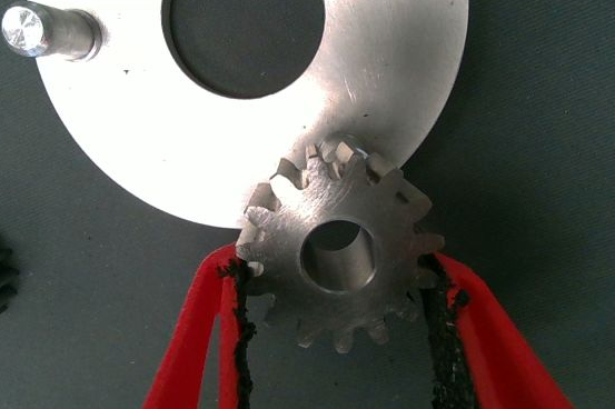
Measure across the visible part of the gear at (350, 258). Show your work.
Physical span ≈ 4.0 cm
Edge pixels: (268, 183), (412, 315)
Span in the image = √((412 - 268)² + (315 - 183)²) = 195 px
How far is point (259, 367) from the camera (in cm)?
16.0
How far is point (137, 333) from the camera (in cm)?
16.0
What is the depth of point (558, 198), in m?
0.14
